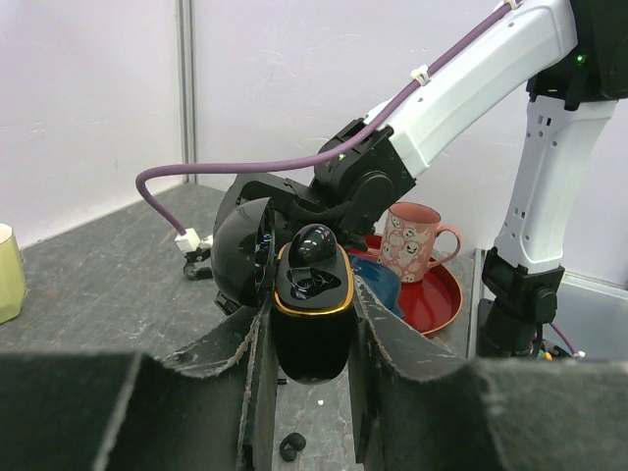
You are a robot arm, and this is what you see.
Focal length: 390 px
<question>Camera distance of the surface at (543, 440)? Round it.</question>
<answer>3cm</answer>
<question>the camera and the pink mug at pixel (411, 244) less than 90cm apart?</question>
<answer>Yes</answer>
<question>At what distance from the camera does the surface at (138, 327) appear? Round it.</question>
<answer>50cm</answer>
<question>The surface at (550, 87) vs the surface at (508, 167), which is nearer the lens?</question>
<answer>The surface at (550, 87)</answer>
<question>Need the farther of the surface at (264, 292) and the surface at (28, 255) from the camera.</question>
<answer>The surface at (28, 255)</answer>
